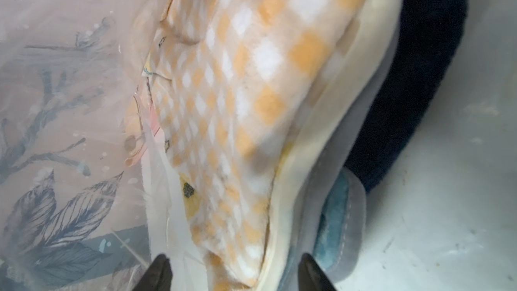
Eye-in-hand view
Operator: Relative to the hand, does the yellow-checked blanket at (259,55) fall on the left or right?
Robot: Right
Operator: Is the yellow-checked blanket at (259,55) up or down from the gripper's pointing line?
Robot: Up
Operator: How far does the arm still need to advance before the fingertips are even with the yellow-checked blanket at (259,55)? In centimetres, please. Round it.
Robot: 5 centimetres
